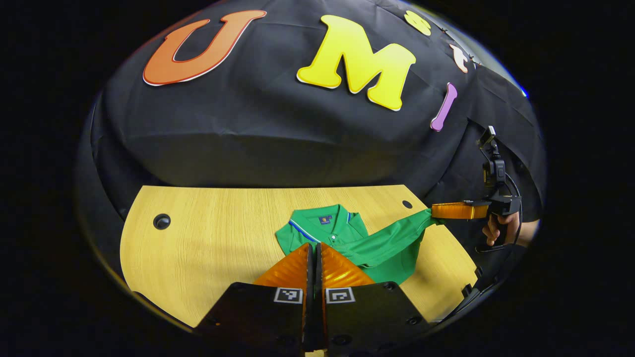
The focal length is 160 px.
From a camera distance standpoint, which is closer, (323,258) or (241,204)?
(323,258)

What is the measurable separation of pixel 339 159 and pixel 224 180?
1.125 feet

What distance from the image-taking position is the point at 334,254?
0.393 feet

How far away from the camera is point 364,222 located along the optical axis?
1.379 ft

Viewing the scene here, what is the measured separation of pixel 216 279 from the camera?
0.608ft

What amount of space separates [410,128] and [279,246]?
56.5 centimetres

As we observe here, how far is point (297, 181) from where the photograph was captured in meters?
0.478

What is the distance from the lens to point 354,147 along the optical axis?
0.456 metres

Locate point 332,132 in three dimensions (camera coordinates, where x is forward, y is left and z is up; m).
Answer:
(0.398, -0.042, 0.146)

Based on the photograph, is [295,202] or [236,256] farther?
[295,202]

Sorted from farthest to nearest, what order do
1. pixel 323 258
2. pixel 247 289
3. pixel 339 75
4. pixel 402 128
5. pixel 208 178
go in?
pixel 402 128 > pixel 208 178 > pixel 339 75 > pixel 323 258 > pixel 247 289

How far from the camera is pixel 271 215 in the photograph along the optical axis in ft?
1.203

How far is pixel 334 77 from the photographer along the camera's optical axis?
300 millimetres

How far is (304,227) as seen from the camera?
34.9 centimetres

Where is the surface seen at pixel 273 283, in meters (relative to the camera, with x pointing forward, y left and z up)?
(0.077, 0.027, -0.073)

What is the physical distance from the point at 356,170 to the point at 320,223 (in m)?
0.255

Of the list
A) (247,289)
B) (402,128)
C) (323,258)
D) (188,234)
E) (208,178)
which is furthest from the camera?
(402,128)

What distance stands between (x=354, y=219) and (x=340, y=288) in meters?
0.353

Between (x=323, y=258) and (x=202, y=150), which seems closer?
(x=323, y=258)

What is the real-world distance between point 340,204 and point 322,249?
32.0 cm

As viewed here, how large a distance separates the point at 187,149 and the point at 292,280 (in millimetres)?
397

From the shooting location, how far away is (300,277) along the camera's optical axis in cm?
8.6

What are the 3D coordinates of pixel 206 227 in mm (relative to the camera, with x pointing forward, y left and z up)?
(275, 242, -116)
